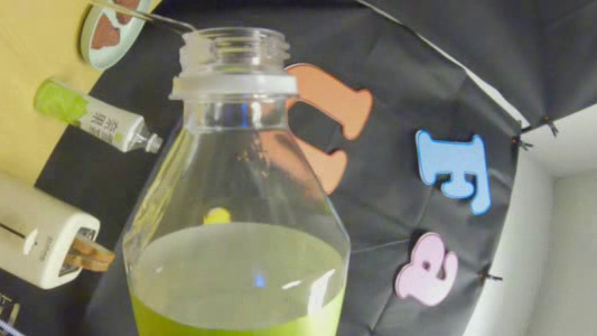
**Question:** Need the closer of the bottle located at (x=235, y=268) and the small white appliance located at (x=28, y=229) to the camera.
**Answer:** The bottle.

**Question:** Quick one: depth of point (x=307, y=328)? Spell it out.
**Answer:** Eighty-six millimetres.

**Question:** Please tell me the depth of point (x=324, y=233) as seen from the camera. Spell it out.
**Answer:** Ninety-three millimetres.

**Question:** If I'm looking through this camera, how far away is point (x=516, y=206)? Spell it out.
**Answer:** One thousand four hundred thirty-two millimetres.

**Question:** I want to know how far the small white appliance located at (x=28, y=229) is from the bottle located at (x=235, y=268). Spell it out.
**Answer:** Four hundred eighty millimetres.

